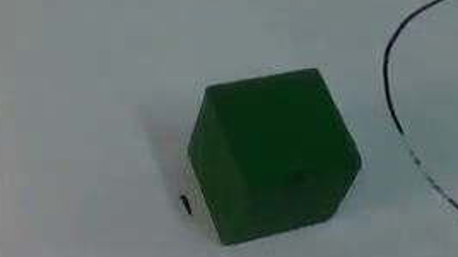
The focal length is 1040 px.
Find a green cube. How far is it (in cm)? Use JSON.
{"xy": [272, 153], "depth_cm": 39.9}
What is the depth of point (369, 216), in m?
0.459
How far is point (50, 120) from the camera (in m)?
0.445
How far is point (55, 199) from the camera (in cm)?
42.3
